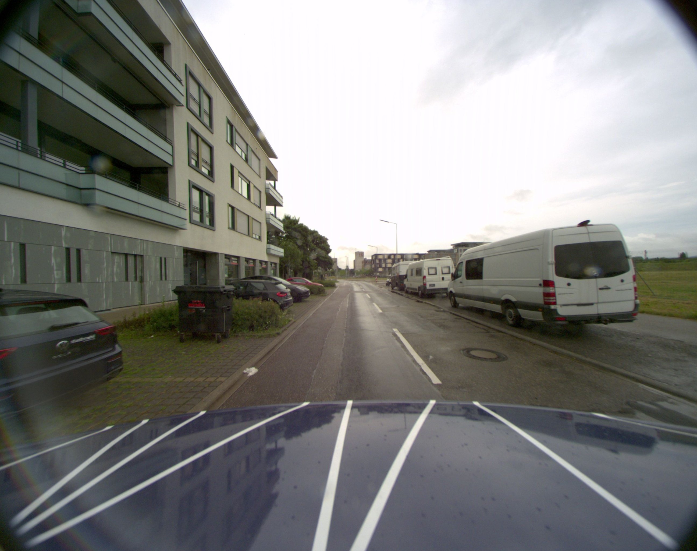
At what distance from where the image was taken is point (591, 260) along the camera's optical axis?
5505 millimetres

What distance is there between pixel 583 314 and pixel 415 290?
38.4ft

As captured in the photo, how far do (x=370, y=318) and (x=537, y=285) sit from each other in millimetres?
5188

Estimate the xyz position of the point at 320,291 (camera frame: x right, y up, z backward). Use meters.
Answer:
(-2.29, -1.03, -19.27)

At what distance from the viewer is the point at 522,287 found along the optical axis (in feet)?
20.9

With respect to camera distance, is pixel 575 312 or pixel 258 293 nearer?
pixel 575 312

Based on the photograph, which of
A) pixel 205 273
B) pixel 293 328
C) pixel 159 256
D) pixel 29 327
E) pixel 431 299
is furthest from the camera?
pixel 205 273

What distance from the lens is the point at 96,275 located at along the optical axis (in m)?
9.54

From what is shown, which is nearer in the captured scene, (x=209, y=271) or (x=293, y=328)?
(x=293, y=328)

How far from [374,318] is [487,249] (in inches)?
180

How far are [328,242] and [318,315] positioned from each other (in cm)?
5603

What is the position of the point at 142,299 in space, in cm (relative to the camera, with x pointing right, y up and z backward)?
(-990, -103, -1171)

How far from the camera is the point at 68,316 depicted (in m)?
2.93

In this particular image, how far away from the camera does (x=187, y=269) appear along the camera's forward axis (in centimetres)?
1638

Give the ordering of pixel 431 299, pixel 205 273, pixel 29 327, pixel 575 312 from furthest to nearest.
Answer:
pixel 205 273
pixel 431 299
pixel 575 312
pixel 29 327

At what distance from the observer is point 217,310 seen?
18.8ft

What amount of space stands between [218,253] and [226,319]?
46.8 ft

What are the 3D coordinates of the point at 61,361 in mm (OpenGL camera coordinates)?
(-3054, -884, -2593)

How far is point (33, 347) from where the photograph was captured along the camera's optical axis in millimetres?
2476

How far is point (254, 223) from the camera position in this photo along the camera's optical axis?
2549 cm

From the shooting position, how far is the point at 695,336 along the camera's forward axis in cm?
579

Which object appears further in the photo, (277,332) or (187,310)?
(277,332)

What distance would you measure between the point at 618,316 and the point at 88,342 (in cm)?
933
